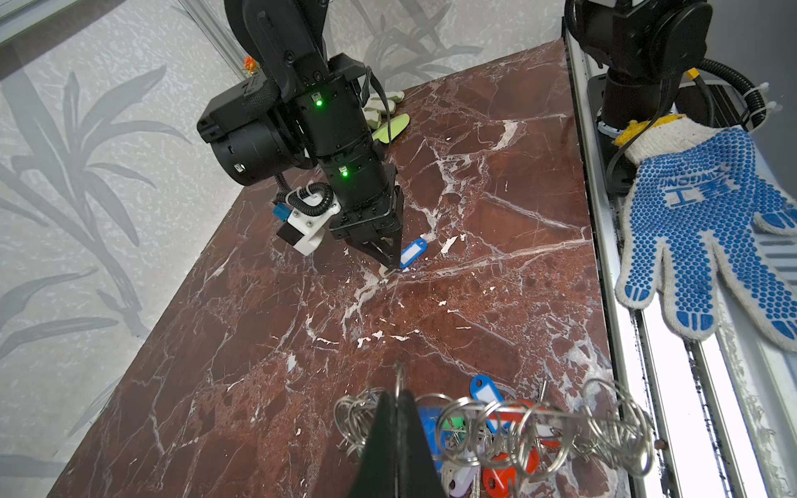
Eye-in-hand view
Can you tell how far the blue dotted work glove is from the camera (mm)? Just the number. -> 254
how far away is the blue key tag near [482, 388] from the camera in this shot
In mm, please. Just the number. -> 250
